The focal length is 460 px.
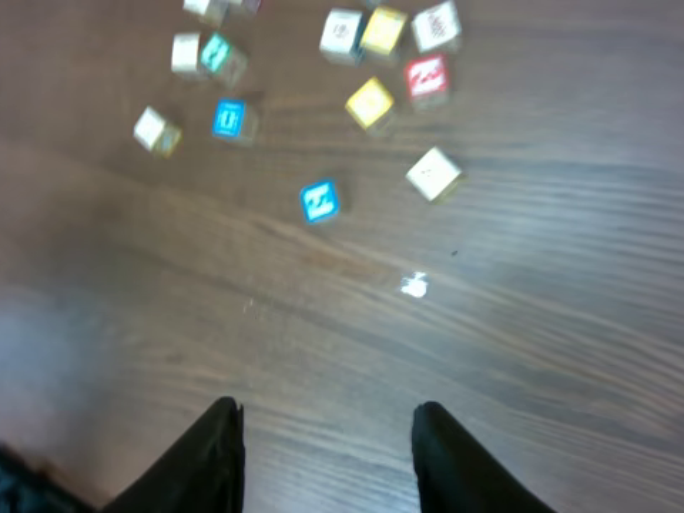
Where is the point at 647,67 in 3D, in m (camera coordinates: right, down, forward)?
(0.234, -0.145, 0.351)

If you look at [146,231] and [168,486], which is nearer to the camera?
[168,486]

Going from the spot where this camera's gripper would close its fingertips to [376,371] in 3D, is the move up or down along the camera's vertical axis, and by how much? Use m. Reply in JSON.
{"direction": "down", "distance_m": 0.068}

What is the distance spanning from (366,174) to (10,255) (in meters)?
0.470

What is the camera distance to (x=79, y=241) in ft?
1.759

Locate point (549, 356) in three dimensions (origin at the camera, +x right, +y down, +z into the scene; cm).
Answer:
(16.5, 8.0, 36.7)

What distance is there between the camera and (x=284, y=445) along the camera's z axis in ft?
1.445

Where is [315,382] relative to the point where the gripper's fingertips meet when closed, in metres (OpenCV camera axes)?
(-0.024, 0.083, 0.337)

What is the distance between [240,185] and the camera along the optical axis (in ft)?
1.528

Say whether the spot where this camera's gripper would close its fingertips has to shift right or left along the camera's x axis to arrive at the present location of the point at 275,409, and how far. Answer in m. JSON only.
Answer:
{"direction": "left", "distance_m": 0.063}

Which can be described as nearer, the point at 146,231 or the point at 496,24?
the point at 496,24

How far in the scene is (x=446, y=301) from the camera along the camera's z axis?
0.395 metres

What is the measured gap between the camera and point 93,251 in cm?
52.8

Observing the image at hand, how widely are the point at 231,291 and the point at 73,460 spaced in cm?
28.9

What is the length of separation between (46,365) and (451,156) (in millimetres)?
519

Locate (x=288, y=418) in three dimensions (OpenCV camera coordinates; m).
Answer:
(-0.051, 0.154, 0.440)

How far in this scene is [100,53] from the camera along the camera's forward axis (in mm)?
535

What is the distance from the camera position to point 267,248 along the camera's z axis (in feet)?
1.488

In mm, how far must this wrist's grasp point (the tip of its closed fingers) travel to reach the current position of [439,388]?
321

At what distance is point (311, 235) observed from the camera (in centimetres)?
43.8

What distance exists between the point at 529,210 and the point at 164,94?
0.394m

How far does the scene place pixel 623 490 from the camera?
34.7 cm

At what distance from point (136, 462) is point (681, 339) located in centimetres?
52.5

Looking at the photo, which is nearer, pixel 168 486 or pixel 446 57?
pixel 168 486

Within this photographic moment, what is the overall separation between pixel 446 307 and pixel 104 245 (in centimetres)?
38.5

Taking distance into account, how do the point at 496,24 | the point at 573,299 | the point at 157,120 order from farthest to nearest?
the point at 157,120 → the point at 496,24 → the point at 573,299

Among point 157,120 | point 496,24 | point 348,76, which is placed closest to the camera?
point 496,24
